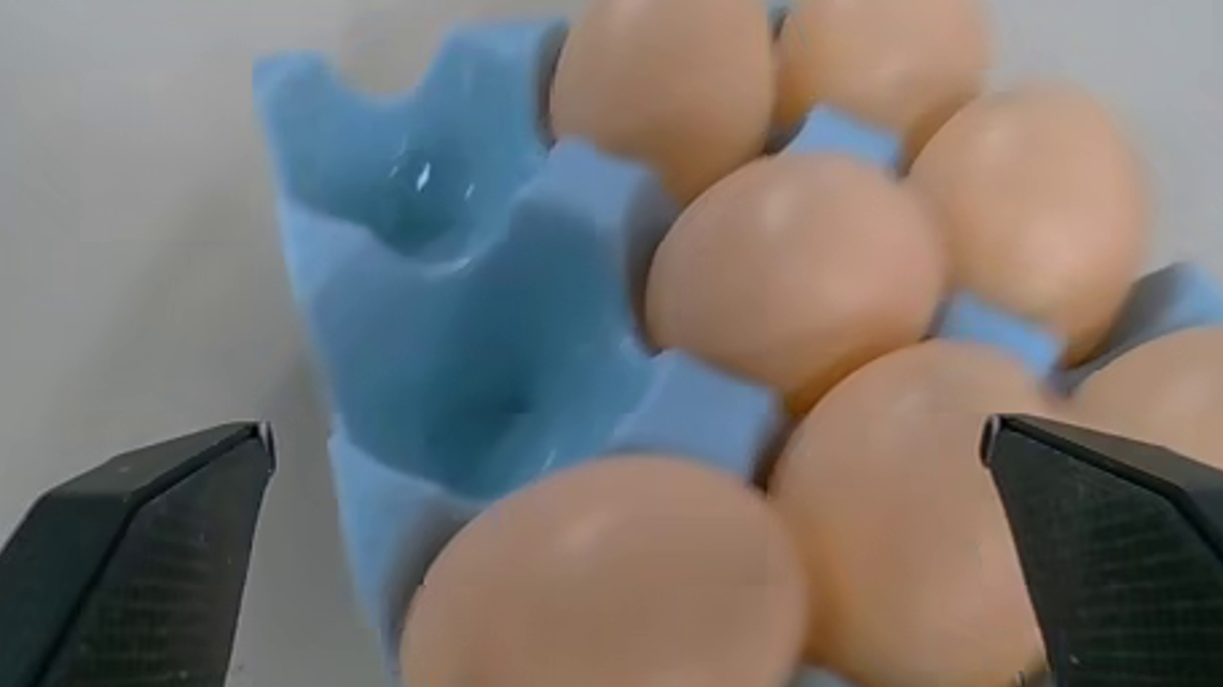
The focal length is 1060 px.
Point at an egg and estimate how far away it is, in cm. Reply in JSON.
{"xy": [663, 76], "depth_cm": 18.0}
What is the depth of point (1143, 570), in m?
0.077
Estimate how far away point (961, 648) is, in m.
0.128
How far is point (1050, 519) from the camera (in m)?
0.092
